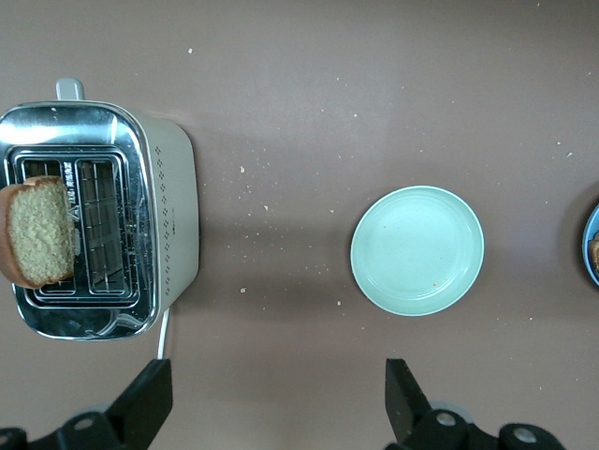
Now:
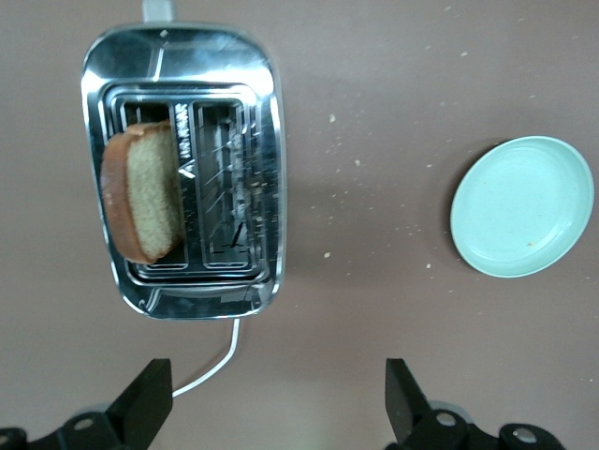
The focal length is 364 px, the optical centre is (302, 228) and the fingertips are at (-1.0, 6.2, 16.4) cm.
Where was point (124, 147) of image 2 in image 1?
[10, 194]
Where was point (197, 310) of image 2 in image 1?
[84, 331]
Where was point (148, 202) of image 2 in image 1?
[36, 238]
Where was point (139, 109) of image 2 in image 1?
[46, 165]
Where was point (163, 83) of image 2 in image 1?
[54, 146]
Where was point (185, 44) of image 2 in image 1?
[70, 117]
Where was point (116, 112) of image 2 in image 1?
[18, 167]
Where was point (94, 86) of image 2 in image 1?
[1, 147]
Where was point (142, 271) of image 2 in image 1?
[38, 296]
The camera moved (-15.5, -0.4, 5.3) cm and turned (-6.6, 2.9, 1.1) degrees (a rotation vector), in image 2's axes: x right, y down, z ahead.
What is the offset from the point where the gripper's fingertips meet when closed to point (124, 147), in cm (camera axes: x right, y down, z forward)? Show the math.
Match in image 1: (10, 194)
Lens distortion: small
Corrected for the turn = (10, 194) rotated by (6.6, -2.9, -1.1) degrees = (-28, 155)
Parallax in x = -28 - 124 = -152 px
Pixels from centre = -28 - 302 = -330 px
Depth = (focal length * move right - pixels from centre * move ahead) / parallax = (364 * (-15.5) - (-330) * 5.3) / (-152) = (-5642 - (-1749)) / (-152) = -3893 / (-152) = 25.6 cm
Right of the camera = (x - centre x) * depth / focal length = (124 - 302) * 25.6 / 364 = -12.5 cm
Down from the camera = (y - centre y) * depth / focal length = (147 - 228) * 25.6 / 364 = -5.7 cm
From the fingertips = (right, down, depth) - fingertips = (-12.5, -5.7, 25.6) - (-1.0, 6.2, 16.4) = (-11.5, -11.9, 9.2) cm
Is that point where the fingertips would close? no
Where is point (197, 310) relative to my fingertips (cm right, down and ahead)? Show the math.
Match in image 1: (84, 331)
Lens distortion: small
Corrected for the turn = (84, 331) rotated by (6.6, -2.9, -1.1) degrees = (66, 294)
Parallax in x = 66 - 197 = -131 px
Pixels from centre = 66 - 302 = -236 px
Depth = (focal length * move right - pixels from centre * move ahead) / parallax = (364 * (-15.5) - (-236) * 5.3) / (-131) = (-5642 - (-1250.8)) / (-131) = -4391.2 / (-131) = 33.5 cm
Right of the camera = (x - centre x) * depth / focal length = (197 - 302) * 33.5 / 364 = -9.7 cm
Down from the camera = (y - centre y) * depth / focal length = (310 - 228) * 33.5 / 364 = 7.5 cm
From the fingertips = (right, down, depth) - fingertips = (-9.7, 7.5, 33.5) - (-1.0, 6.2, 16.4) = (-8.7, 1.3, 17.1) cm
Is that point where the fingertips would close? no
